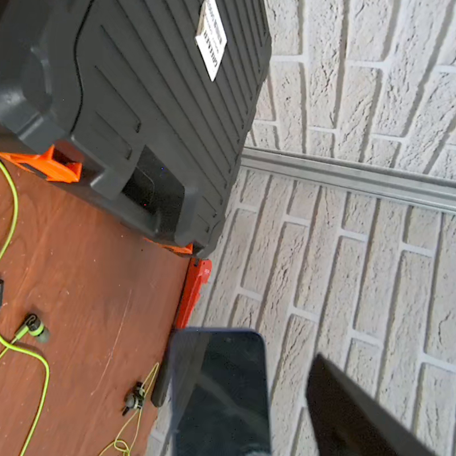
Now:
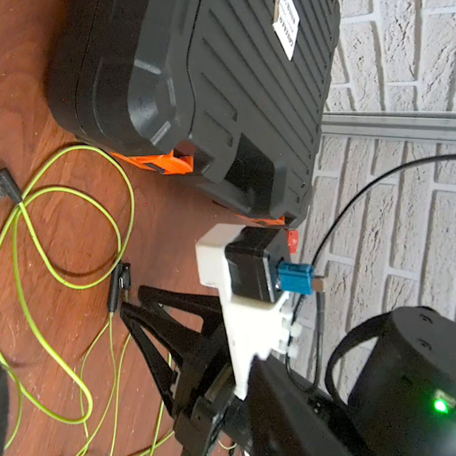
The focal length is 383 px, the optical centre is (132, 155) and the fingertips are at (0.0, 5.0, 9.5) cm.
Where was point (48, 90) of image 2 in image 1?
out of view
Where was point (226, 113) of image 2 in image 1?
[127, 120]
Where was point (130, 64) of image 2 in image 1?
out of view
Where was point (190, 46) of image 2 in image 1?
[82, 30]
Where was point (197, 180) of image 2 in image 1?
[88, 193]
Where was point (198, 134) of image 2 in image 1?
[84, 138]
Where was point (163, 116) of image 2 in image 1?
[32, 106]
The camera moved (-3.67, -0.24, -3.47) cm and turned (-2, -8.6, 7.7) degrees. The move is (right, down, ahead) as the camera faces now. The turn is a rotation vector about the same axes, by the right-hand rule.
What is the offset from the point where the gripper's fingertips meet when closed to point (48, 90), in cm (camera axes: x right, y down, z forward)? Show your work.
Same point in image 1: out of view, so can't triangulate
Depth: about 22.6 cm
Right of the camera: about -4.9 cm
Down from the camera: about -3.6 cm
From the fingertips = (right, down, depth) - fingertips = (-4.9, -3.6, 22.6) - (0.0, 5.0, 9.5) = (-4.9, -8.6, 13.1) cm
Is that point where the fingertips would close? no
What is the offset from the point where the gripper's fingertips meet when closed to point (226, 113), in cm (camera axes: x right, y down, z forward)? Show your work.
Same point in image 1: (127, 120)
Lens distortion: small
Corrected for the turn = (127, 120) rotated by (2, 8.6, -7.7) degrees = (179, 103)
Parallax in x = 179 - 226 = -47 px
Pixels from centre = 179 - 132 = 47 px
Depth = (focal length * move right - pixels from centre * move ahead) / parallax = (383 * (-3.67) - 47 * (-3.47)) / (-47) = (-1405.61 - (-163.09)) / (-47) = -1242.52 / (-47) = 26.4 cm
Right of the camera = (x - centre x) * depth / focal length = (226 - 132) * 26.4 / 383 = 6.5 cm
Down from the camera = (y - centre y) * depth / focal length = (113 - 155) * 26.4 / 383 = -2.9 cm
From the fingertips = (right, down, depth) - fingertips = (6.5, -2.9, 26.4) - (0.0, 5.0, 9.5) = (6.5, -7.9, 16.9) cm
Is that point where the fingertips would close? no
